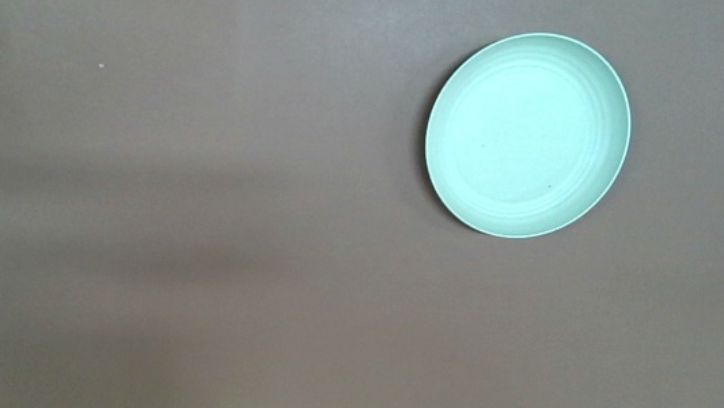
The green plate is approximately 22.7 cm in width.
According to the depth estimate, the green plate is 59.2 cm from the camera.
